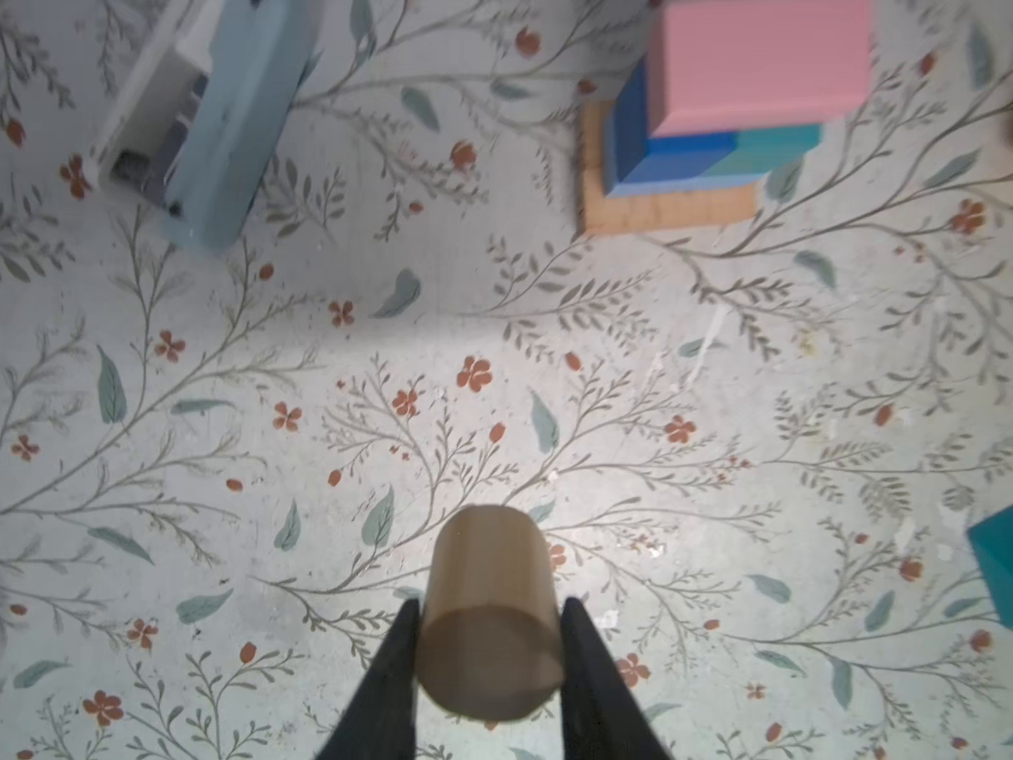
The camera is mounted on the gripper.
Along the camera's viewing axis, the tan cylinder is 3.2 inches out.
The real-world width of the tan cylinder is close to 1.0 inches.
